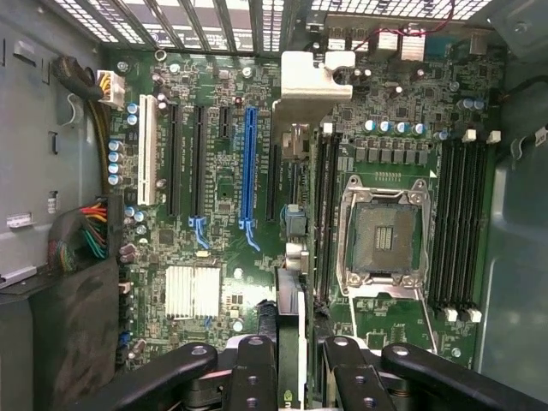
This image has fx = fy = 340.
Between the gpu located at [292, 300] and pixel [374, 125], the one closer to the camera is the gpu located at [292, 300].
Along the camera's viewing axis, pixel [85, 128] is 25 centimeters out.
Relative to the camera, the motherboard located at [214, 248] sits at a depth of 28 centimeters.
Looking through the camera, the empty processor socket located at [385, 236] is about 28 centimeters away.
From the gpu located at [292, 300] to the motherboard located at [214, 248] it is 16 centimeters.
The depth gap between pixel [136, 20] and the farther pixel [215, 189] is 6 centimeters.
By my estimate, pixel [363, 315] is 29 centimeters from the camera.
